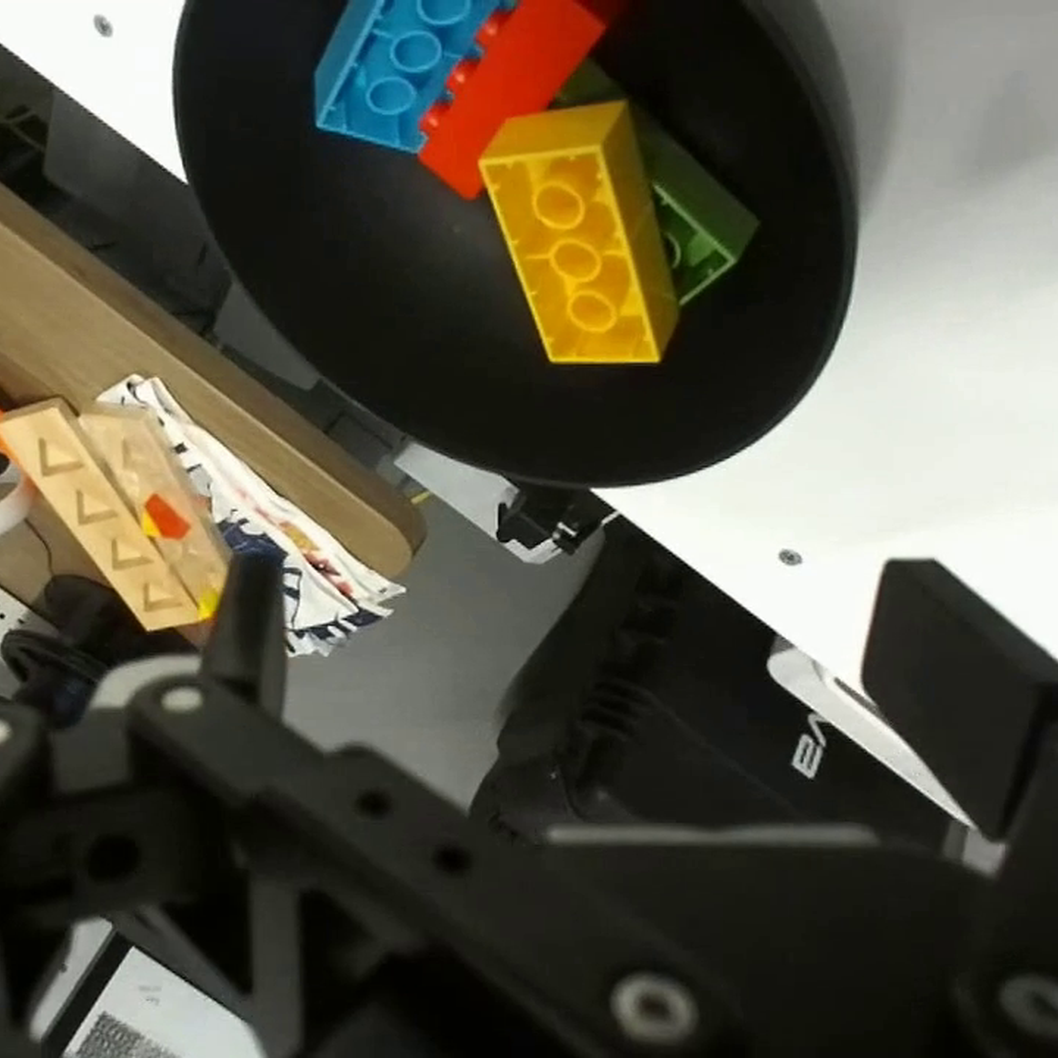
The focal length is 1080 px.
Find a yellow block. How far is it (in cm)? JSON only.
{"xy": [570, 243], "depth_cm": 27.1}
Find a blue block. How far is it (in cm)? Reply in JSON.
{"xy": [387, 72], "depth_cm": 26.4}
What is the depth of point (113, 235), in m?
0.942
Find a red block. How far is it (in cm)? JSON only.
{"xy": [509, 90], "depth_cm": 26.1}
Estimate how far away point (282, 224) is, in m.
0.308
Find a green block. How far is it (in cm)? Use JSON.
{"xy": [706, 222], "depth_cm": 27.2}
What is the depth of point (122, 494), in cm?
75.4
